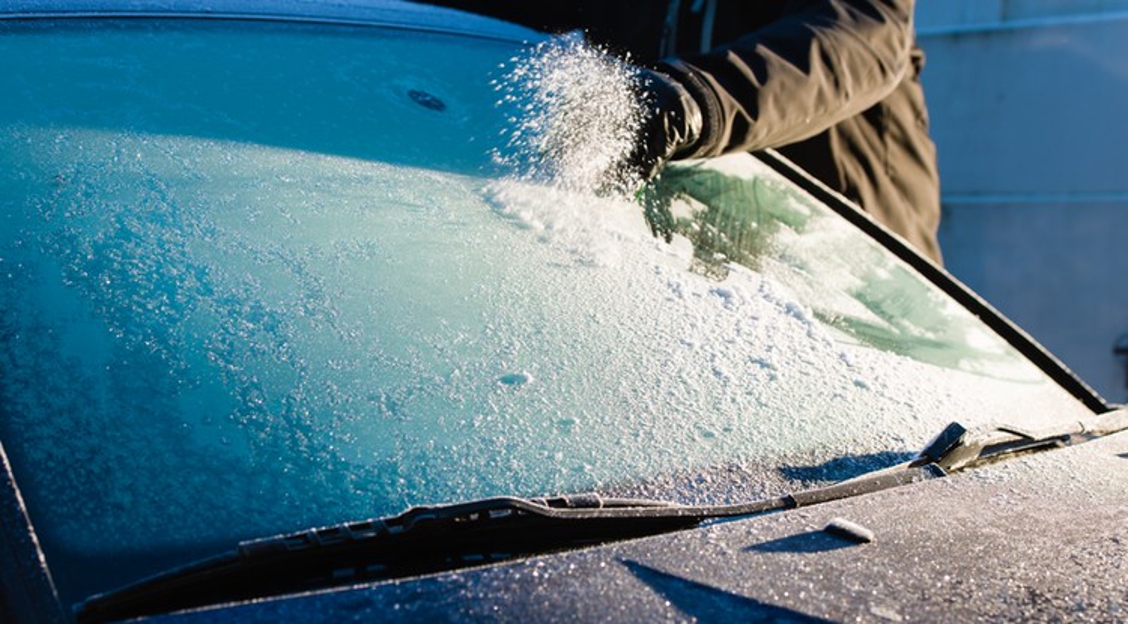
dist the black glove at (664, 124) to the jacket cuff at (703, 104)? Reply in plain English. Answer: 0.09m or so.
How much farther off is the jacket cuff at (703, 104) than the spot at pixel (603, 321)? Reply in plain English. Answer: The jacket cuff at (703, 104) is farther by 0.39m.
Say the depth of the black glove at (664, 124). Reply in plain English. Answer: Looks like 2.14m.
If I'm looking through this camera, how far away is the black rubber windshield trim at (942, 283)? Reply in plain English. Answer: That's 2.26m.
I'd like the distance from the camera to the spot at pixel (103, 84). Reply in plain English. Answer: Around 1.87m.
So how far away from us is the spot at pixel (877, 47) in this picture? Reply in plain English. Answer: Close to 2.62m.
